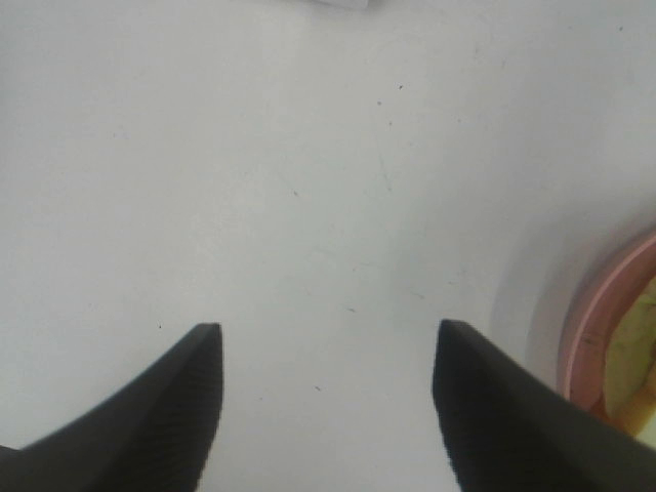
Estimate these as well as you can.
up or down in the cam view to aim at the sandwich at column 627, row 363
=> Down
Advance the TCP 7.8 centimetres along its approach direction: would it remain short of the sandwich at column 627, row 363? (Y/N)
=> Y
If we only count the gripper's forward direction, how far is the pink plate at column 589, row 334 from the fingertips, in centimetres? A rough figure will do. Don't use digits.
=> Seventeen centimetres
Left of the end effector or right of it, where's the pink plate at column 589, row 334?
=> Right
